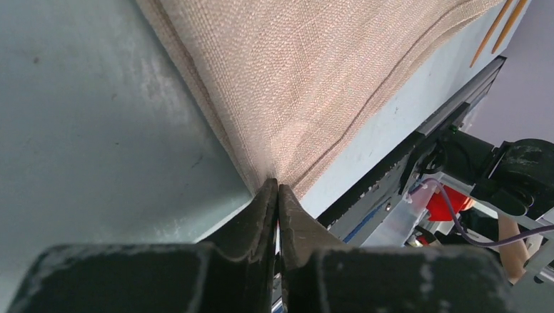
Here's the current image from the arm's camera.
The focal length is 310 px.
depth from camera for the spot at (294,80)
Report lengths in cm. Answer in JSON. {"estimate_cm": 11.9}
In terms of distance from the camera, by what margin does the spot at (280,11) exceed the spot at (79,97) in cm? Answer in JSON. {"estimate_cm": 2.7}
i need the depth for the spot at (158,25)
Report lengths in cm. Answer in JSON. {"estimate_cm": 7.2}
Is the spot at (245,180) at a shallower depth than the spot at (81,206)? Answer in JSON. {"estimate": false}
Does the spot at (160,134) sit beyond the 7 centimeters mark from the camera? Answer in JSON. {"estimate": true}
